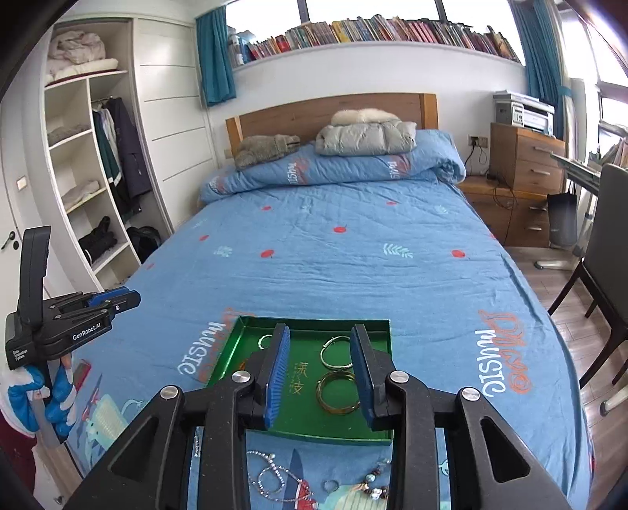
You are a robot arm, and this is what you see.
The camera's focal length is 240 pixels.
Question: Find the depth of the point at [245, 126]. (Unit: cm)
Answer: 158 cm.

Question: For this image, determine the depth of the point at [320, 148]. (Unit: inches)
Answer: 47 in.

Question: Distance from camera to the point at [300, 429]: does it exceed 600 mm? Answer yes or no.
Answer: No.

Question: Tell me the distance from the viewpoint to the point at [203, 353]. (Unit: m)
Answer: 0.44 m.

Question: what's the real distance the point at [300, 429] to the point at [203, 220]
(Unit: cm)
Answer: 111 cm.

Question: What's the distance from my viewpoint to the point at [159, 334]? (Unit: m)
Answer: 0.49 m.

